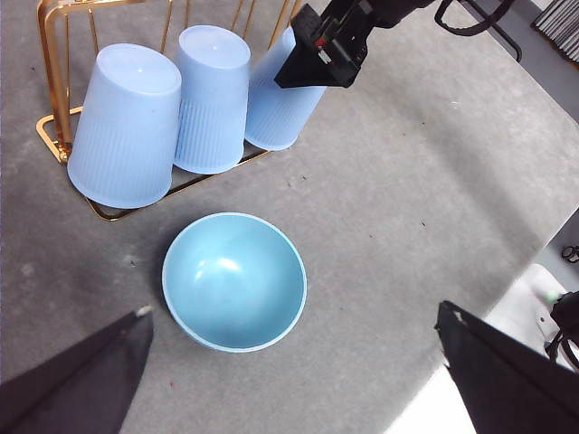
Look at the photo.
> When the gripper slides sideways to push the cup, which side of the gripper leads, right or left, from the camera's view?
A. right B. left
B.
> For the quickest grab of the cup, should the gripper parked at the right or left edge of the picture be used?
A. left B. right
A.
